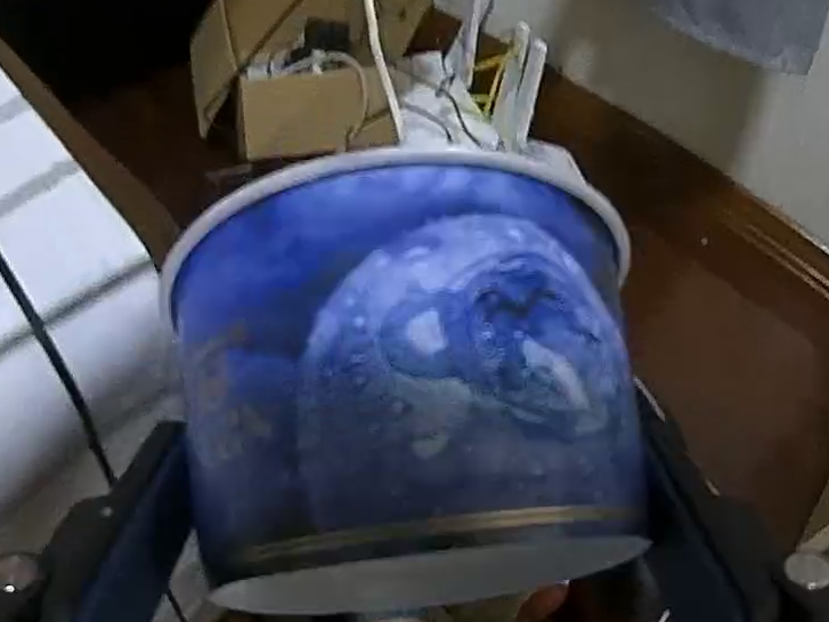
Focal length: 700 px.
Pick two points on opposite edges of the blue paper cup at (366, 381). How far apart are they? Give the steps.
True size ≈ 6.3 cm
Edges: (186, 400), (626, 355)
Apparent size = √((626 - 186)² + (400 - 355)²) = 442 px
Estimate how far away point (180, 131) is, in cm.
87.2
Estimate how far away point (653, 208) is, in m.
0.880
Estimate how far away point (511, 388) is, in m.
0.081
